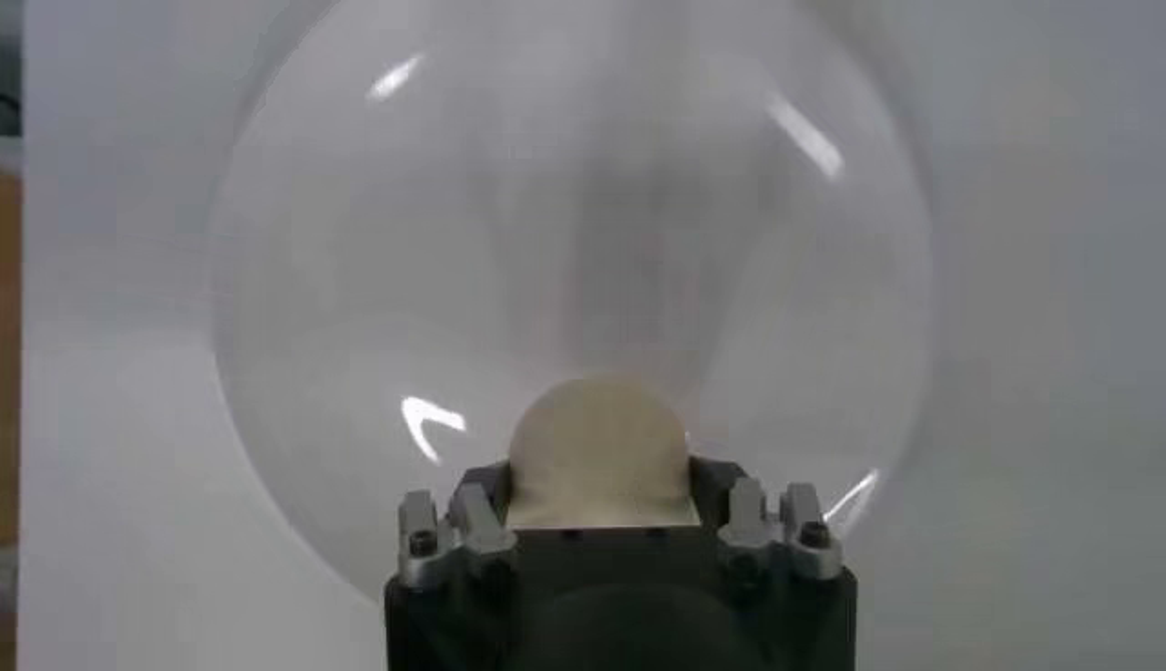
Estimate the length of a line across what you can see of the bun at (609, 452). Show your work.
Real size ≈ 6.8 cm
Edges: (509, 454), (688, 451)
Size in pixels = √((688 − 509)² + (454 − 451)²) = 179 px
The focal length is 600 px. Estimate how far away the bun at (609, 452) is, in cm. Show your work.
Distance from the camera = focal length × real size ÷ size in pixels = 600 × 6.8 ÷ 179 = 22.8 cm
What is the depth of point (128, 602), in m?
0.276
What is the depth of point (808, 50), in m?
0.253
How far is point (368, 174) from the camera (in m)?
0.257
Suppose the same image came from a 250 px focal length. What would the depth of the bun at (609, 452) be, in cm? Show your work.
Distance from the camera = focal length × real size ÷ size in pixels = 250 × 6.8 ÷ 179 = 9.5 cm
